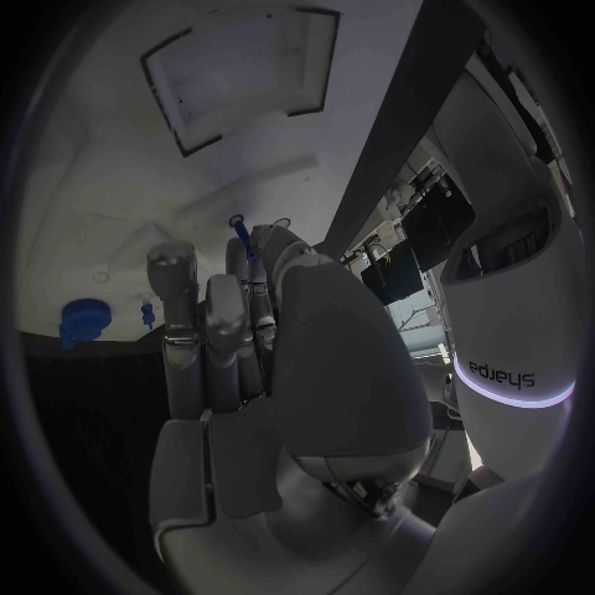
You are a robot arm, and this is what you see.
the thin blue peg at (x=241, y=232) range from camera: 12.1 centimeters
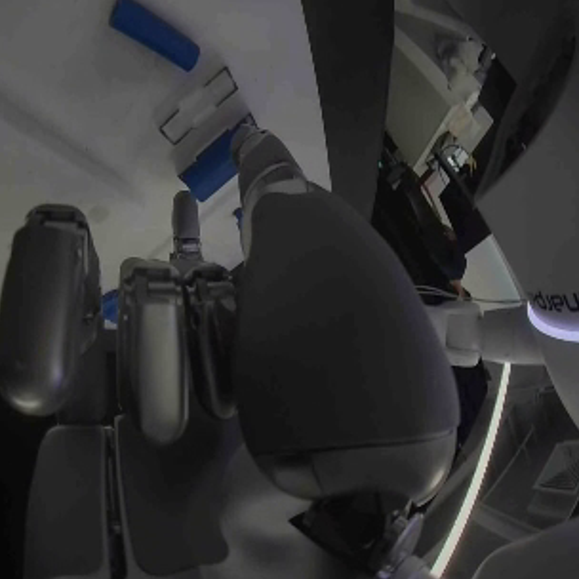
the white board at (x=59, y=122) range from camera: 9.1 centimeters
